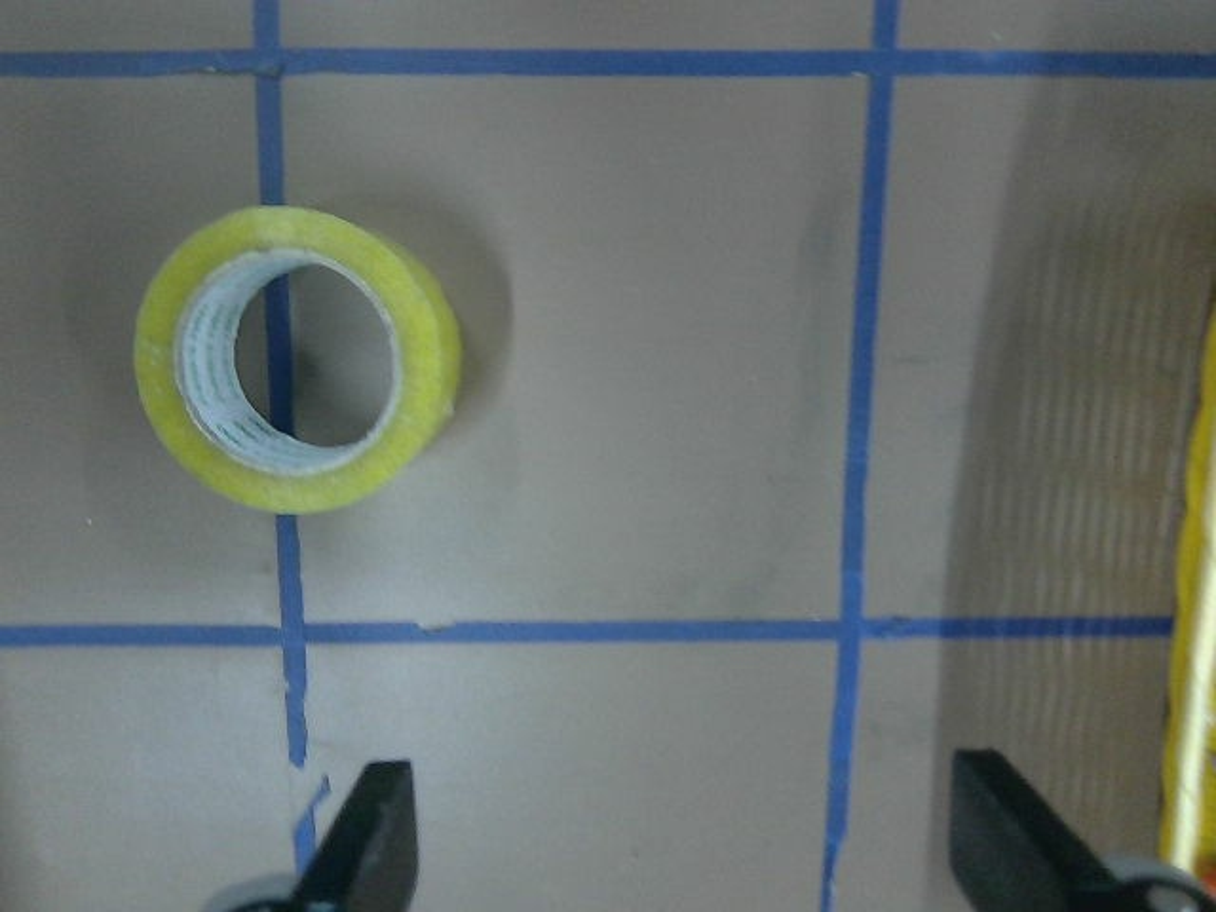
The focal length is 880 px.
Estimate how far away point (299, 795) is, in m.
0.402
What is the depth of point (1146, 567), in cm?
38.8
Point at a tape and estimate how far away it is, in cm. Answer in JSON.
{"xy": [204, 418], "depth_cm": 32.6}
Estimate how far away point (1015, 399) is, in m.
0.376
